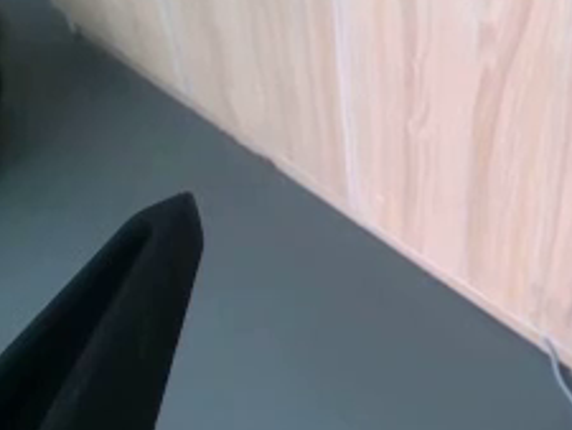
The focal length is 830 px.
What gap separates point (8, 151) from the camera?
4.831ft

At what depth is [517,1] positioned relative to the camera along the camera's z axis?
2.630 feet

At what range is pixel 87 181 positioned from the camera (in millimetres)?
1409

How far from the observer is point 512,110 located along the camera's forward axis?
887mm

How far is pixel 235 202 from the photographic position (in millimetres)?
1353

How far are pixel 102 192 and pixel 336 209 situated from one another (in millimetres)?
368

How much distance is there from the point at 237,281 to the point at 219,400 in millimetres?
193

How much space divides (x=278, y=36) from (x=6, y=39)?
0.725m

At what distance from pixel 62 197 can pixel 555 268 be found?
2.580 ft

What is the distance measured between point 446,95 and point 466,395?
41.2 centimetres

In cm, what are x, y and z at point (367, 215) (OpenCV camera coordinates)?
(12.5, 0.0, 122.0)

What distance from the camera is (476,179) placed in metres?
0.994

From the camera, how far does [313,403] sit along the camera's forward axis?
1.117 meters

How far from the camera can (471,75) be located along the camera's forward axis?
2.969ft

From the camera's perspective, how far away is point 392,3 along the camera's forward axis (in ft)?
3.060

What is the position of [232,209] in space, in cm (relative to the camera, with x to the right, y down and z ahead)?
(-7.2, -0.8, 134.3)

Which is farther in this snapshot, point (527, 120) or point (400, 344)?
point (400, 344)

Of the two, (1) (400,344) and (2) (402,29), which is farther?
(1) (400,344)

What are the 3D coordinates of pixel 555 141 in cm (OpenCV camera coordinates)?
(29.0, -8.0, 86.5)

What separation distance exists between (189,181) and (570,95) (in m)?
0.716
